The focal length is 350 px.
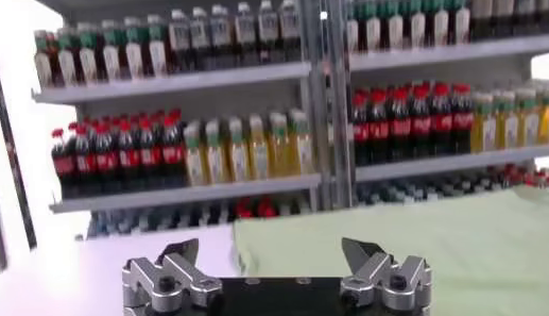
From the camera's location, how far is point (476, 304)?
366 mm

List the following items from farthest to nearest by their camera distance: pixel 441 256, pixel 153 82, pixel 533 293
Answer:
pixel 153 82 → pixel 441 256 → pixel 533 293

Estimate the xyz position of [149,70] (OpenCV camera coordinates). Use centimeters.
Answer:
(-40.4, -28.0, 110.1)

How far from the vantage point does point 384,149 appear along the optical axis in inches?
46.91

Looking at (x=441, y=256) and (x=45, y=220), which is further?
(x=45, y=220)

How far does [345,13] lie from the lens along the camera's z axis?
1.042 metres

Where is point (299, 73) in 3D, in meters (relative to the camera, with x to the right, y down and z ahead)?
(0.077, -0.260, 1.101)

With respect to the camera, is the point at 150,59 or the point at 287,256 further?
the point at 150,59

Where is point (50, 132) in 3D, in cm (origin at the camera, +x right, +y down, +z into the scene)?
(-72.5, -8.3, 107.9)

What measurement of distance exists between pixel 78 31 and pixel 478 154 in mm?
1349

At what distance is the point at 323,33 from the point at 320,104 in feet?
0.684

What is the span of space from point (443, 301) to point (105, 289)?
0.400 metres

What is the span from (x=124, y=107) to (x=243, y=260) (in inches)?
43.81

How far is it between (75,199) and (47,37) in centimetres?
51.4

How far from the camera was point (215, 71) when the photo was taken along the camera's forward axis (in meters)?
1.083

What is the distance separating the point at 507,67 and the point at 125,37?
1.516 m

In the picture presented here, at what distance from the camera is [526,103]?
1.209 m

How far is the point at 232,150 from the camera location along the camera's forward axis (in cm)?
113.3

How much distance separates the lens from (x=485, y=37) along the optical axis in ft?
3.922

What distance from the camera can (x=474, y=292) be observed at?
38.7 cm

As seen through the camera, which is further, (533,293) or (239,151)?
(239,151)

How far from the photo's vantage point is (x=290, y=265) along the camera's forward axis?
1.524 feet

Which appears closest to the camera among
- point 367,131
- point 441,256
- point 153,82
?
point 441,256
